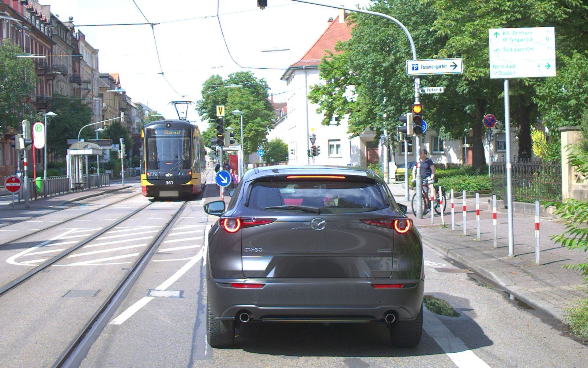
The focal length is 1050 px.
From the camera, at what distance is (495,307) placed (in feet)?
39.1

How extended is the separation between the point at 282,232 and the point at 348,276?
639mm

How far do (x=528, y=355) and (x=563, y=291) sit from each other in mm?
4442

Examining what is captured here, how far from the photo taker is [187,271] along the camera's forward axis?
15247mm

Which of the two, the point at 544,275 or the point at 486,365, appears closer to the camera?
the point at 486,365

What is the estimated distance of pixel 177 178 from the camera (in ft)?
146

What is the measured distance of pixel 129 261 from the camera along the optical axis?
1676 centimetres

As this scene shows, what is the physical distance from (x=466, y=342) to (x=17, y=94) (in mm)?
65088

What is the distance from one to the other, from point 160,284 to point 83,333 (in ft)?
12.8

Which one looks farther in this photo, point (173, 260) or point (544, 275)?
point (173, 260)

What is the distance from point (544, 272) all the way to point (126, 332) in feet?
22.7

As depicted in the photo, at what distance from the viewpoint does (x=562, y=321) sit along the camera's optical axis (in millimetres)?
10861

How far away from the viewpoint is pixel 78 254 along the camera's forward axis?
18.3 meters

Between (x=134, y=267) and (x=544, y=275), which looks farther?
(x=134, y=267)

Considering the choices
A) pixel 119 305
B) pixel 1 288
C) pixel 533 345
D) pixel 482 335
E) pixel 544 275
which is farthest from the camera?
pixel 544 275

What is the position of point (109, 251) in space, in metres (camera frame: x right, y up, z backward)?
(-3.20, -1.24, -18.41)

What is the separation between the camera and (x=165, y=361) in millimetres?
8144

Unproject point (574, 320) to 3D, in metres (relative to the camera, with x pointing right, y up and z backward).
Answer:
(2.79, -1.38, -10.37)

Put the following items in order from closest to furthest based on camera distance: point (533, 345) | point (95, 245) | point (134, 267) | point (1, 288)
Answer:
point (533, 345)
point (1, 288)
point (134, 267)
point (95, 245)

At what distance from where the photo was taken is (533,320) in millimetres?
10928

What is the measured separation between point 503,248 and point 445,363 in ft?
32.3

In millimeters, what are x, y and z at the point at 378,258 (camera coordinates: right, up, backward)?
(667, -602, -8117)

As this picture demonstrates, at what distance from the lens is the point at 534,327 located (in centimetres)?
1051
